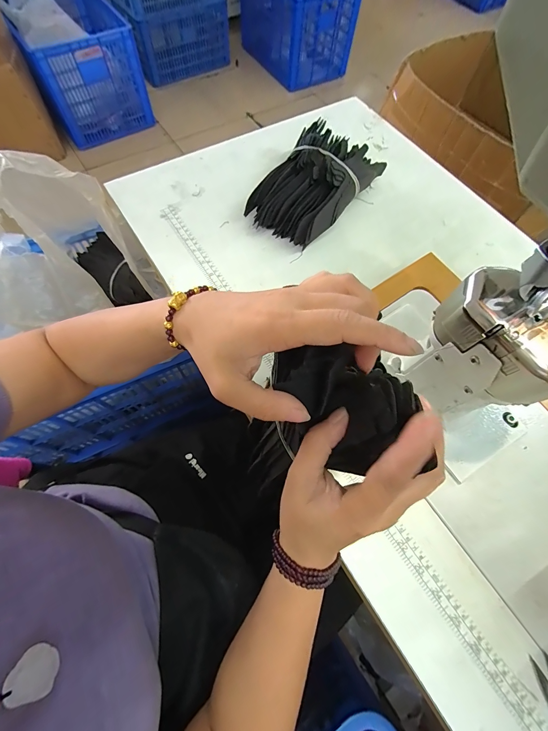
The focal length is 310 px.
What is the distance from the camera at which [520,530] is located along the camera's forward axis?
0.313 meters

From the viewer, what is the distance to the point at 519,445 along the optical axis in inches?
13.28

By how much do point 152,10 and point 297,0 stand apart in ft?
2.559

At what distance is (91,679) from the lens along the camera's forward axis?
0.632 feet

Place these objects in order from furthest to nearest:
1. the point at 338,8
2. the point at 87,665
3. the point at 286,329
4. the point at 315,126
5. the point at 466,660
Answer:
the point at 338,8 → the point at 315,126 → the point at 466,660 → the point at 87,665 → the point at 286,329

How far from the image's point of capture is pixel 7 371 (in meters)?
0.248

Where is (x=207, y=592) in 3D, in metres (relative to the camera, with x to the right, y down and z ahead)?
(-0.073, 0.249, 0.335)

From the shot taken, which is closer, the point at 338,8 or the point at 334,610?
the point at 334,610

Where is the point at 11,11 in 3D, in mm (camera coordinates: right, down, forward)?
(-1175, -1583, 1367)

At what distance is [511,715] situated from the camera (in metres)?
0.267

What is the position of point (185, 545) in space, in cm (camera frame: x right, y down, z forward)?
(-10.3, 21.0, 35.5)

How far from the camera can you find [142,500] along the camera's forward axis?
1.256 feet

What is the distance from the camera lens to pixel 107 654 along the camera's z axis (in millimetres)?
205

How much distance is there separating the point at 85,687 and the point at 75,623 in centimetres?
3.5

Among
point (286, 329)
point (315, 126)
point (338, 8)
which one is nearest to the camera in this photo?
point (286, 329)

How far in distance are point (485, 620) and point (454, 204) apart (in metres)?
0.568

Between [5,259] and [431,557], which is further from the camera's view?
[5,259]

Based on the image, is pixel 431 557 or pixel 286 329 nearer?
pixel 286 329

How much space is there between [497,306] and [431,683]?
13.28 inches

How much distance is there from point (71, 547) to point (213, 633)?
187 millimetres

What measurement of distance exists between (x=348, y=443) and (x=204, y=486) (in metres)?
0.319

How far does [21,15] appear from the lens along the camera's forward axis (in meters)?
1.360

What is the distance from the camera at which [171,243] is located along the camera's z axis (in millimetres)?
457
